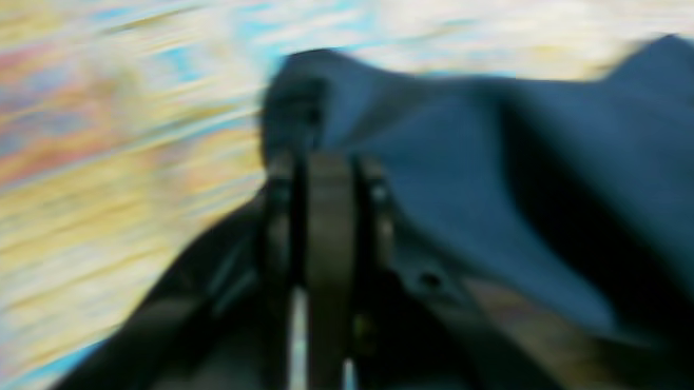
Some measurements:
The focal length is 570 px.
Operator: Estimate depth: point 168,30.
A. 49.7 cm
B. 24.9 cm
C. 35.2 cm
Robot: C.
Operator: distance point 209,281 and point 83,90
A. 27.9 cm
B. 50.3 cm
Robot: A.
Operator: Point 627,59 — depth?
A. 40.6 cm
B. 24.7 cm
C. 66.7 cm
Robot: A.
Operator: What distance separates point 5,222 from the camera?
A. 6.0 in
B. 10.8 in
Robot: B.
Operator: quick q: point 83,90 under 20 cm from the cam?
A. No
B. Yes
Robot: A.
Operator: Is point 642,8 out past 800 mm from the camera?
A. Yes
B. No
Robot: B.
